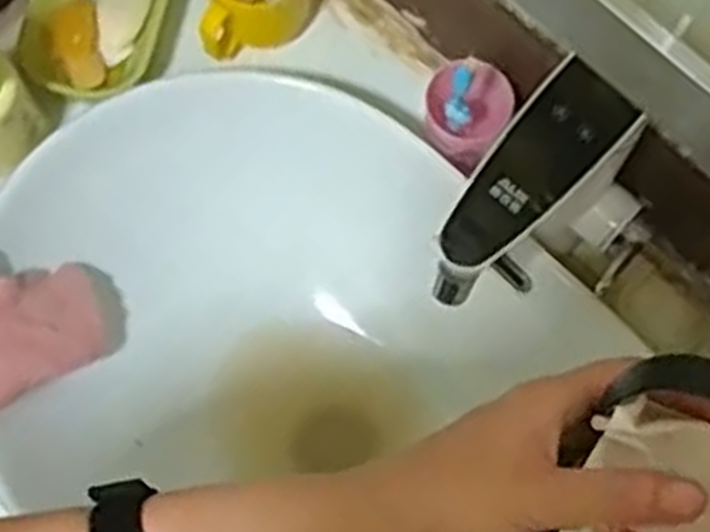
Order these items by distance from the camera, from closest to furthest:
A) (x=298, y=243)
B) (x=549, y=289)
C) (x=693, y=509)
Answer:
1. (x=693, y=509)
2. (x=549, y=289)
3. (x=298, y=243)

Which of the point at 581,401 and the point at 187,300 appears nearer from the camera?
the point at 581,401

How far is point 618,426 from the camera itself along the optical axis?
0.38 meters

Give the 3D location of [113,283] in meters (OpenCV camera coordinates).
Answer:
(-0.188, 0.015, 0.812)

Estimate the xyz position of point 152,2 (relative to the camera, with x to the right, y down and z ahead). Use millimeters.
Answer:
(-157, -204, 829)

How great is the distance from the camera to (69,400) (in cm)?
82.9

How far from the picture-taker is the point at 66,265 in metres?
0.79

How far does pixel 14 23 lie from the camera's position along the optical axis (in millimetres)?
845

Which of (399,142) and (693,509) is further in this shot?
(399,142)

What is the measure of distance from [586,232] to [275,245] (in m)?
0.25

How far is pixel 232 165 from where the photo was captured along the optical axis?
0.80 meters

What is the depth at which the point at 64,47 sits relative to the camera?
0.81m

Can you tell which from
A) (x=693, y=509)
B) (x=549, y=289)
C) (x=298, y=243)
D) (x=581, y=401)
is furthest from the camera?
(x=298, y=243)

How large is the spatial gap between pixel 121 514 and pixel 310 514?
0.08 m

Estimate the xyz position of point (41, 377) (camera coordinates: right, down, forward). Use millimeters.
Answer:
(-220, 79, 728)

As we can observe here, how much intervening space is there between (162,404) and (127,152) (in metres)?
0.21

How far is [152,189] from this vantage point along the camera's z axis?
789 mm

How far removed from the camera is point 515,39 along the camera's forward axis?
766 millimetres

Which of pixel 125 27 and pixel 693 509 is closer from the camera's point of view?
pixel 693 509

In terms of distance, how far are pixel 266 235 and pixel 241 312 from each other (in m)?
0.07

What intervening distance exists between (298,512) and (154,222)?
45.2 cm

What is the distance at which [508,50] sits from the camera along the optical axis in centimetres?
77.2
